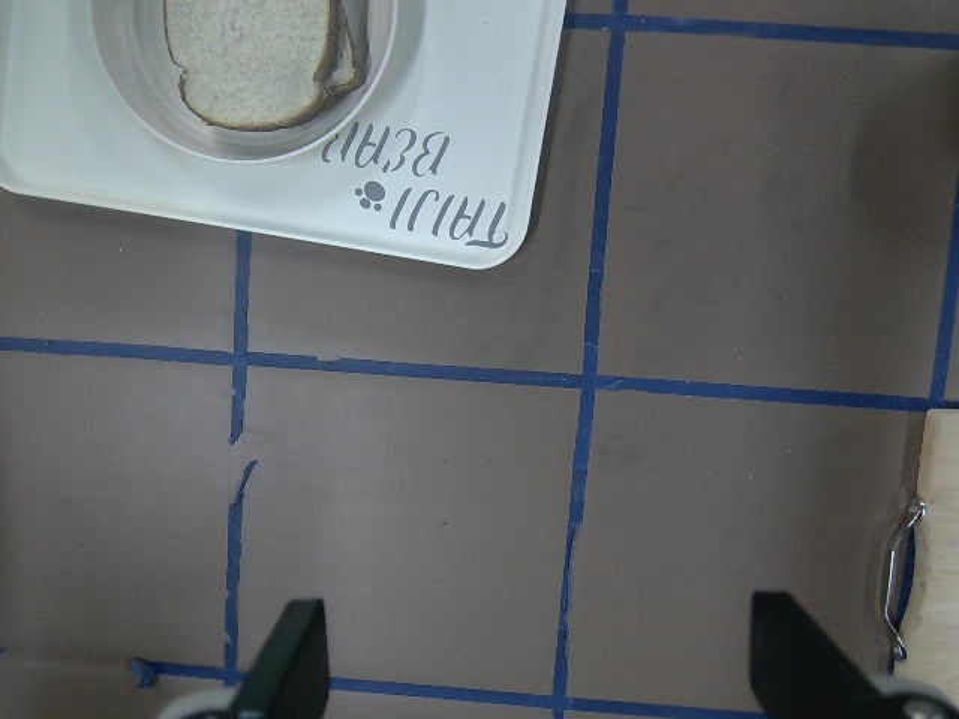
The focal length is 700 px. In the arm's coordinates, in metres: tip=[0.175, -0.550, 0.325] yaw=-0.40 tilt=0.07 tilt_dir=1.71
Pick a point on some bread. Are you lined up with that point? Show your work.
Bread: pixel (264, 63)
Going straight down, the gripper lands at: (519, 418)
Gap right in the picture ≈ -0.160 m
Gap up in the picture ≈ 0.237 m
Picture right, in the arm's axes = (cos(yaw), sin(yaw)) = (cos(-0.40), sin(-0.40)) = (0.921, -0.389)
Picture up, in the arm's axes = (-sin(yaw), cos(yaw)) = (0.389, 0.921)
Move = gap right · picture right + gap up · picture up = -0.160 · (0.921, -0.389) + 0.237 · (0.389, 0.921) = (-0.055, 0.281) m
New position = tip + move = (0.175, -0.550) + (-0.055, 0.281) = (0.120, -0.269) m
Length of the move = √((-0.055)² + 0.281²) = 0.286 m
Lined up (within 0.02 m)? 0.286 ≥ 0.02, so no
